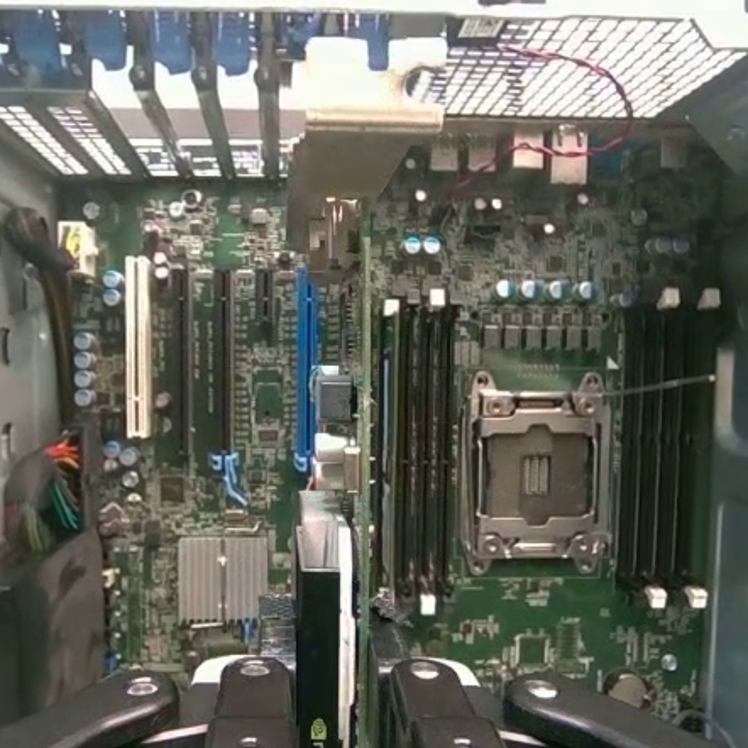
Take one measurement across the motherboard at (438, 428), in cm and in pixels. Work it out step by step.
Actual span ≈ 30.5 cm
Edge pixels: (101, 424), (710, 432)
Span in pixels = √((710 - 101)² + (432 - 424)²) = 609 px
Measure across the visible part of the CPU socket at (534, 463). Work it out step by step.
Actual span ≈ 8.4 cm
Edge pixels: (533, 558), (536, 390)
Span in pixels = √((536 - 533)² + (558 - 390)²) = 168 px
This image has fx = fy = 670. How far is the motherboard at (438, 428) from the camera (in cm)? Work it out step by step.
Distance from the camera = focal length × actual span / span in pixels = 670 × 30.5 / 609 = 33.6 cm
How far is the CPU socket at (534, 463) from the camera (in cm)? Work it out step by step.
Distance from the camera = focal length × actual span / span in pixels = 670 × 8.4 / 168 = 33.5 cm
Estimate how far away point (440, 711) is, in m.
0.09
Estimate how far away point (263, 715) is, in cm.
9.2
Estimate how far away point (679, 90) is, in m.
0.26
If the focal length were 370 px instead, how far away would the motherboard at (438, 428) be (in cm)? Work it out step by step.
Distance from the camera = focal length × actual span / span in pixels = 370 × 30.5 / 609 = 18.5 cm
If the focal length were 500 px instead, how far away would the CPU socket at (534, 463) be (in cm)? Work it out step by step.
Distance from the camera = focal length × actual span / span in pixels = 500 × 8.4 / 168 = 25.0 cm
